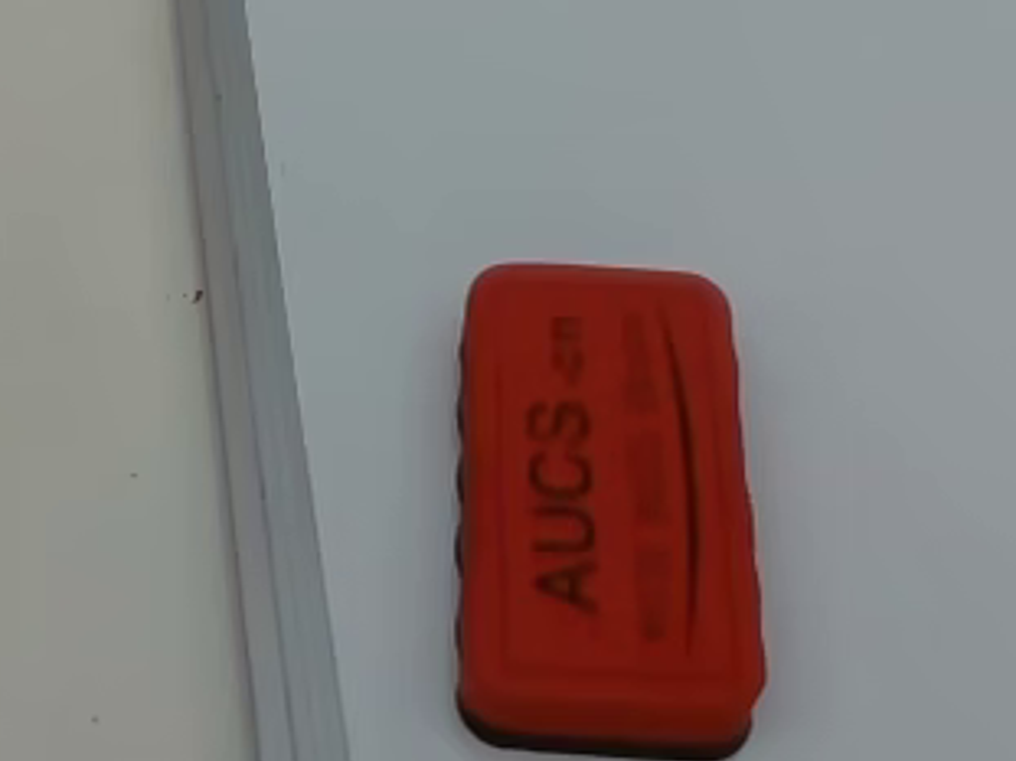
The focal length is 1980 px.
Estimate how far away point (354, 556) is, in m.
0.335
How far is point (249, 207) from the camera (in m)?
0.380
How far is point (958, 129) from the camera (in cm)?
39.0
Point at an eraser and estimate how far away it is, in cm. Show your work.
Location: (606, 511)
Edges: (462, 512), (753, 512)
Size in pixels = 753 - 462 = 291 px
Physical size ≈ 4.7 cm
Distance = focal length · physical size / size in pixels = 1980 · 4.7 / 291 = 32.0 cm
